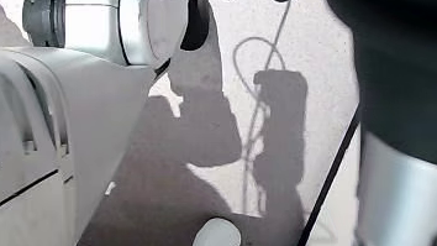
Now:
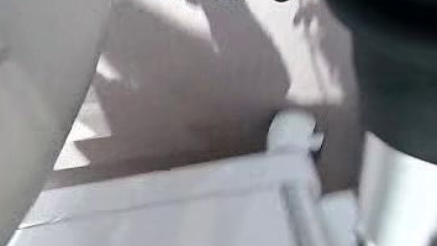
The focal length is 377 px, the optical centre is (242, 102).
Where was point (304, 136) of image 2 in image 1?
out of view
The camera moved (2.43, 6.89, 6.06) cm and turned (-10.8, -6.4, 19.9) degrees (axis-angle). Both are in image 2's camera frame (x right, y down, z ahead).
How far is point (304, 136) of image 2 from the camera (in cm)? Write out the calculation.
Same point in image 1: out of view, so can't triangulate
Depth by eye ≈ 72.7 cm
